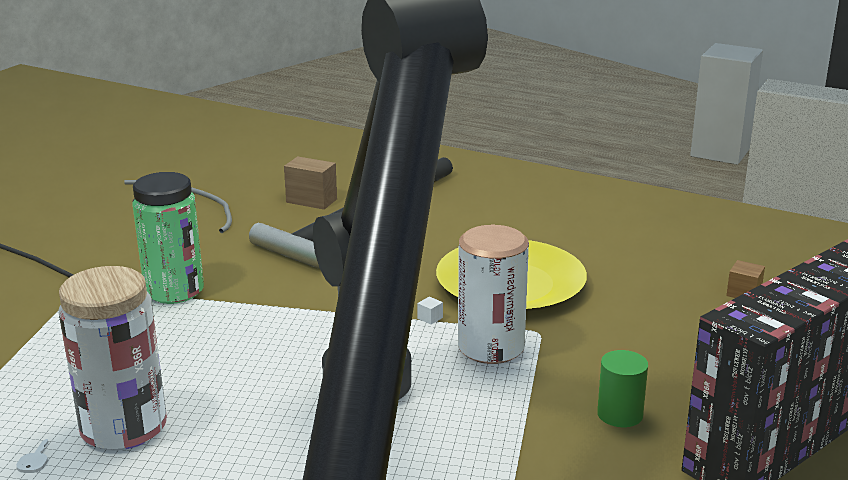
The estimated depth of the can @ (492, 293) from the camera is 103.2 centimetres.
The can @ (492, 293) and the key @ (33, 460) are 42.8 centimetres apart.
Depth comparison of the key @ (33, 460) and the block @ (430, 310): the farther is the block.
In camera coordinates, the point at (120, 395) has a depth of 92.2 centimetres.
